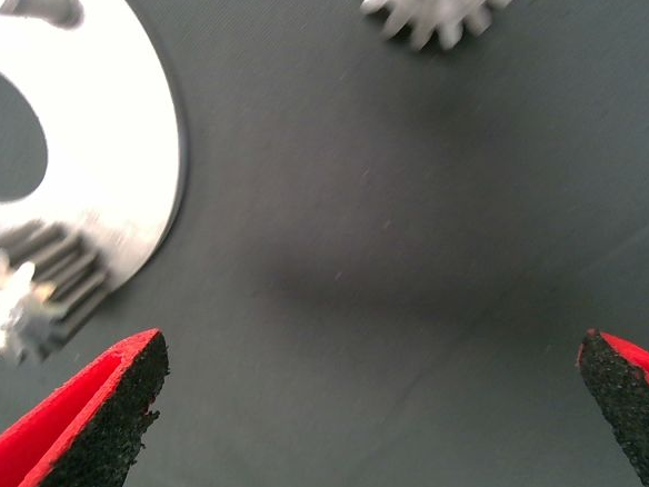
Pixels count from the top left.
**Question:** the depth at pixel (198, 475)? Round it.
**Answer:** 8 in

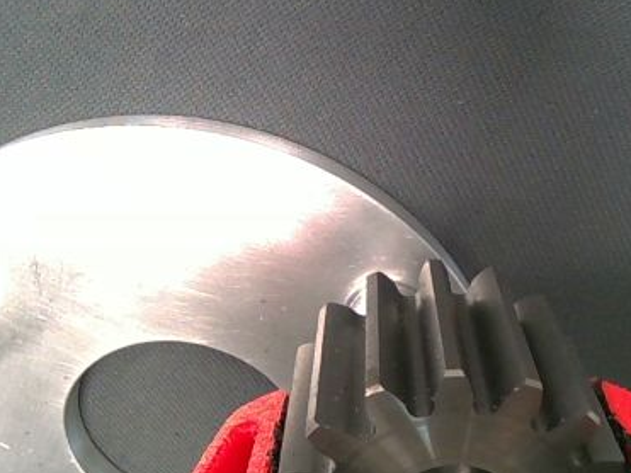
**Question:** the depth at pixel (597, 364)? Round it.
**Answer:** 5 in

